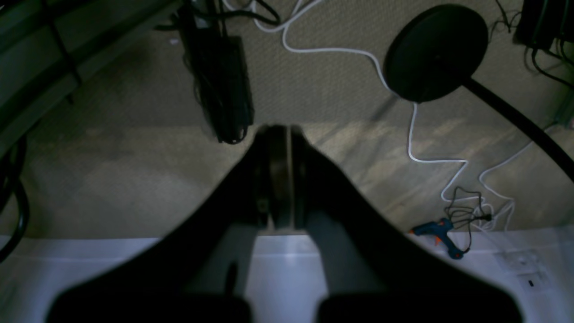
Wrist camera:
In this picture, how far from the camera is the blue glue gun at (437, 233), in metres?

Approximately 1.003m

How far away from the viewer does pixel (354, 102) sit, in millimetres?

Approximately 631mm

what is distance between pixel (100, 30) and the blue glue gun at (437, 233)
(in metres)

Approximately 1.183m

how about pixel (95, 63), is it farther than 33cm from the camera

No

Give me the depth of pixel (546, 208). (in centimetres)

Approximately 100.1cm

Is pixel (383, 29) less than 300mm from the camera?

No

